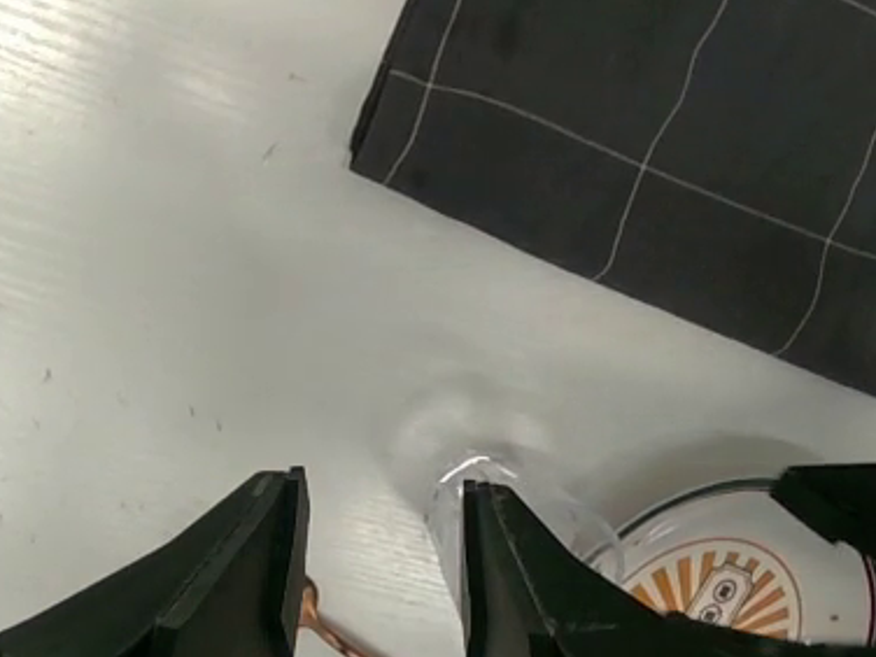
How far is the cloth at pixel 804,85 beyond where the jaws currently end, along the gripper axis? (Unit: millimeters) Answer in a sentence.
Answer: The approach-axis offset between the TCP and the cloth at pixel 804,85 is 244 millimeters.
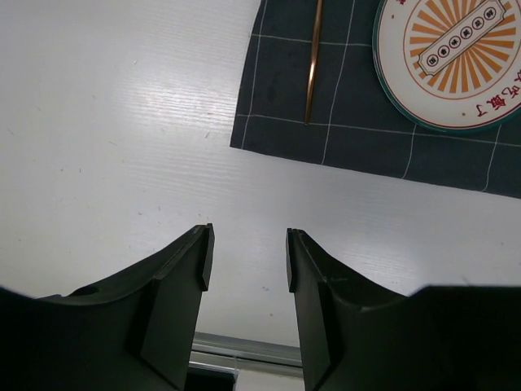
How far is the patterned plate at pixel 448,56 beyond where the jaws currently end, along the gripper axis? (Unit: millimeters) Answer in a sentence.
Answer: The approach-axis offset between the TCP and the patterned plate at pixel 448,56 is 259 millimeters.
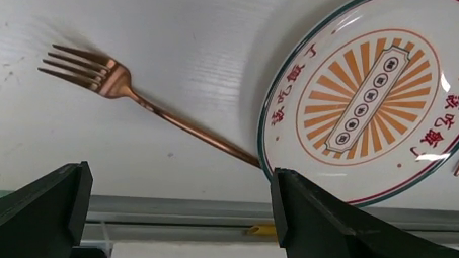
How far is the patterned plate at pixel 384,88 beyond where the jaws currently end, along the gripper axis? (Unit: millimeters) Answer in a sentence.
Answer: The approach-axis offset between the TCP and the patterned plate at pixel 384,88 is 145 millimeters.
